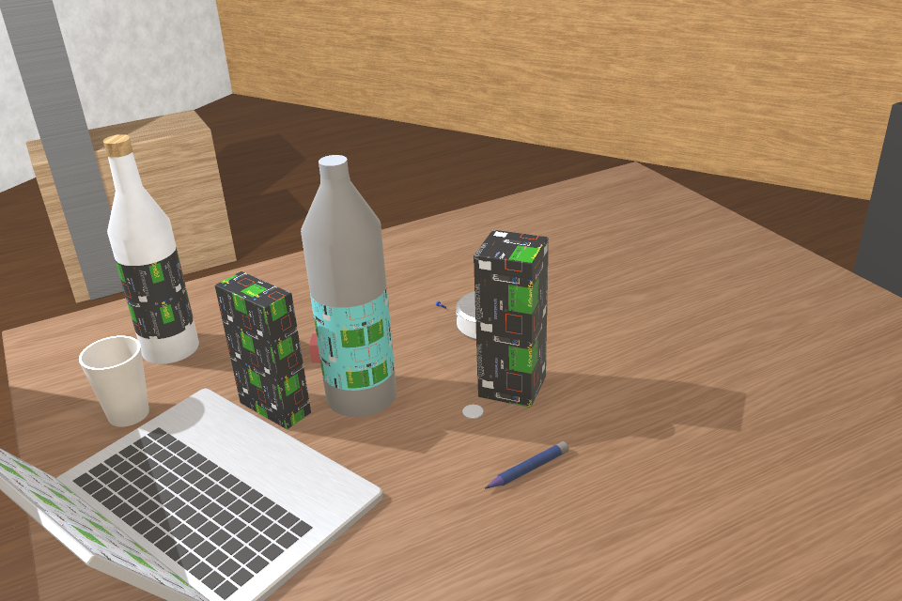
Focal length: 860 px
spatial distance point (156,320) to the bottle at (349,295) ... 12.5 inches
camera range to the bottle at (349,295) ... 37.0 inches
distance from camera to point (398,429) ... 39.6 inches
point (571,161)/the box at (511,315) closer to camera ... The box at (511,315)
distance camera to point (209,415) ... 40.4 inches
